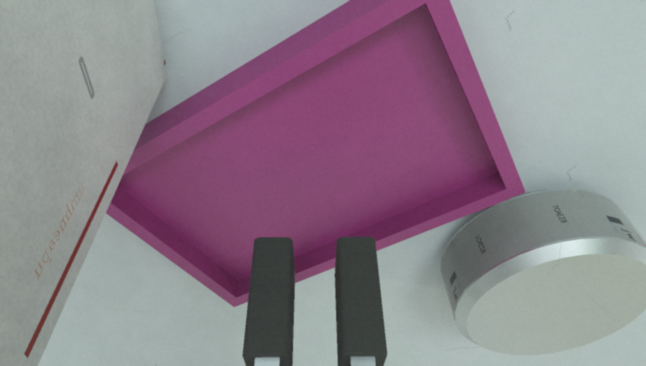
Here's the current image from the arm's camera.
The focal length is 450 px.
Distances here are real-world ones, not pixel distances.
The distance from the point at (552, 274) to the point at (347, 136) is 10 cm.
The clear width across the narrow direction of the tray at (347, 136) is 8 cm.
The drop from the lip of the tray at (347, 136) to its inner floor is 1 cm.
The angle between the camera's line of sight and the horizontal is 48°.
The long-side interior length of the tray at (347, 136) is 13 cm.
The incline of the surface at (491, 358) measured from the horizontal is 0°.
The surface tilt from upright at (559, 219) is 0°.
